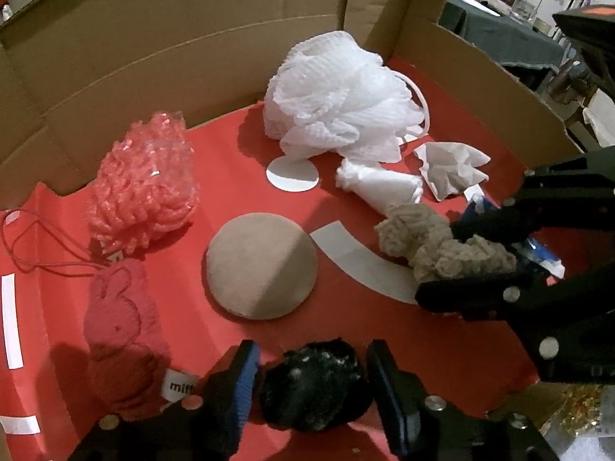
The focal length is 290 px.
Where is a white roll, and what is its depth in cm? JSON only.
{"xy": [379, 183], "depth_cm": 14.9}
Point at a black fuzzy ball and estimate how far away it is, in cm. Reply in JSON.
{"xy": [314, 386], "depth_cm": 9.2}
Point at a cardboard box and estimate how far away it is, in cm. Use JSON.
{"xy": [197, 61], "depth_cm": 13.7}
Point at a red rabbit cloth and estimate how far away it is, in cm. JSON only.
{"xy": [121, 324], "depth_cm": 9.7}
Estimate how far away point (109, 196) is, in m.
0.10
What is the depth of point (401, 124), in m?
0.15
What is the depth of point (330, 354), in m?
0.10
